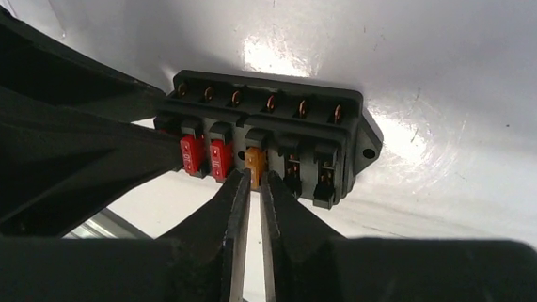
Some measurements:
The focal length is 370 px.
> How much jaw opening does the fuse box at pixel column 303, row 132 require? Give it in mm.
~50 millimeters.
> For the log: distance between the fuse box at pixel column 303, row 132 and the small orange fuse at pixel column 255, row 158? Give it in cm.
~2.4 centimeters.
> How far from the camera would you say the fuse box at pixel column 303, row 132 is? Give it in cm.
~15.0 centimeters.
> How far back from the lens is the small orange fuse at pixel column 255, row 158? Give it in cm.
~15.8 centimeters.
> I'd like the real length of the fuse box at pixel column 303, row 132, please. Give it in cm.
~10.8 centimeters.
